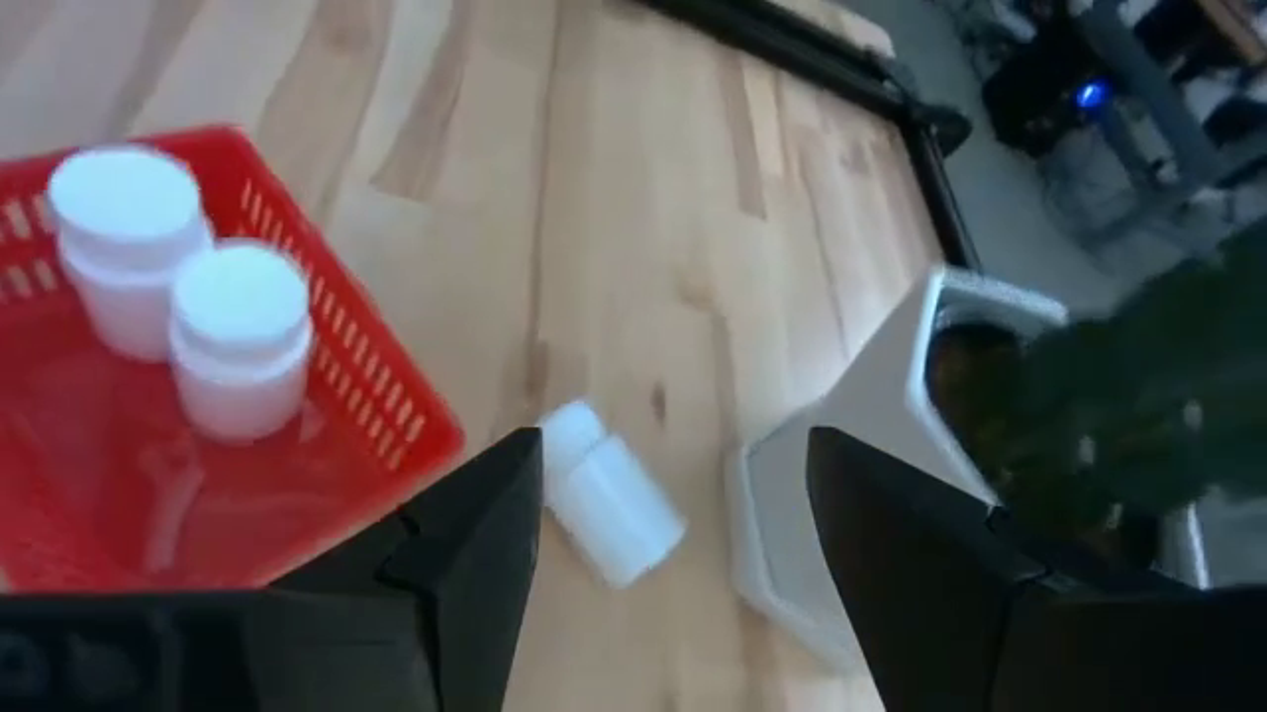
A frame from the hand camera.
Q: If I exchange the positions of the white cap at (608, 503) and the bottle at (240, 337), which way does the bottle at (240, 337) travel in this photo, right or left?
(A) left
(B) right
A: (B) right
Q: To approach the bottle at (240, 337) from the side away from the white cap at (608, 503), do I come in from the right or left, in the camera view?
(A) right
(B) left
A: (B) left
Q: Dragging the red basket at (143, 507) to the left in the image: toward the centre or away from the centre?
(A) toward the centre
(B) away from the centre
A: (B) away from the centre
